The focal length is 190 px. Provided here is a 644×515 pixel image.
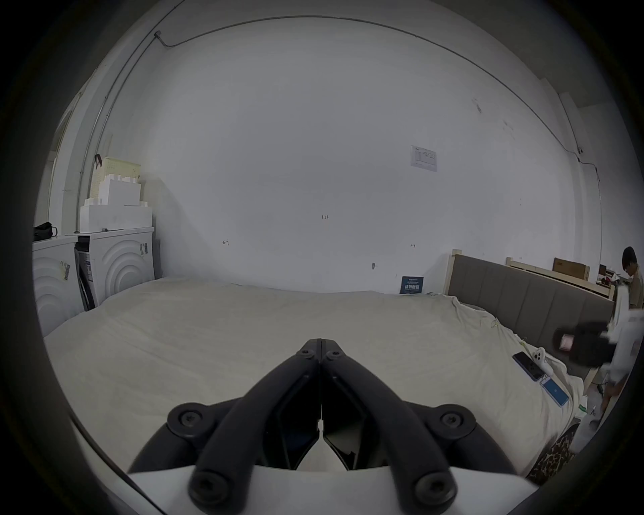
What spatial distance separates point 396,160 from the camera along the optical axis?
3.641ft

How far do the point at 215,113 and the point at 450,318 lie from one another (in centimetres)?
201.2

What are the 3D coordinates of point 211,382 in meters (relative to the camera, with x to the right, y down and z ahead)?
(-0.279, 0.312, 0.357)

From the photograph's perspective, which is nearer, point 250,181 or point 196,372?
point 196,372

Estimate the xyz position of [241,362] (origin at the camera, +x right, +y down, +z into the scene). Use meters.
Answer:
(-0.230, 0.296, 0.456)

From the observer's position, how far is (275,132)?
105.3 centimetres

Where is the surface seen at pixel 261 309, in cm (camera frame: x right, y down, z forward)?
(-27.8, 23.6, 81.6)

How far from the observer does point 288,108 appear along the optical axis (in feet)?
3.358

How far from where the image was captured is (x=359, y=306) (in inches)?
37.77

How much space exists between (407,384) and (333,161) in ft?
3.914

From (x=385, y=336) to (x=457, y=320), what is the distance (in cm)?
43.4

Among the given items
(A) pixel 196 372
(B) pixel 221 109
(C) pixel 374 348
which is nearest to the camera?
(A) pixel 196 372

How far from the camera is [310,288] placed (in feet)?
4.001

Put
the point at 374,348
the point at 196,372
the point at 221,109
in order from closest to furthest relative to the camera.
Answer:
the point at 196,372, the point at 374,348, the point at 221,109

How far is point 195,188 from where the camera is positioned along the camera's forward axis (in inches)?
42.89

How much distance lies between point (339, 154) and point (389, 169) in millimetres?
347

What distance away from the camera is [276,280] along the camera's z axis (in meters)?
1.205

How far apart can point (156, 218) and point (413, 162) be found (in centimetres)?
197.1

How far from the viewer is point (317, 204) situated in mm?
1144

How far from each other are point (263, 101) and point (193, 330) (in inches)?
57.15

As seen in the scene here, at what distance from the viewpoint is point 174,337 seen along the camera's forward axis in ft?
1.565

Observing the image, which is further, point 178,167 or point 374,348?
point 178,167

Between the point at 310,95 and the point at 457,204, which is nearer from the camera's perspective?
the point at 310,95
